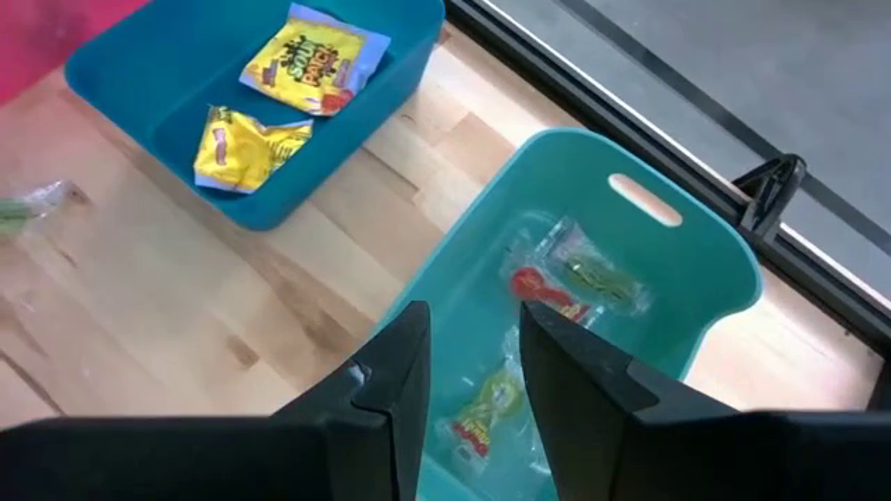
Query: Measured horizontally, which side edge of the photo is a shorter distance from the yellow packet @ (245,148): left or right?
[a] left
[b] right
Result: [a]
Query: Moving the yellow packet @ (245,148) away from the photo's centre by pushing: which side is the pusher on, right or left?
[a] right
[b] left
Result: [a]
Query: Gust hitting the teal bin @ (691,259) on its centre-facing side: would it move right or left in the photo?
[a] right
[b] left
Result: [a]
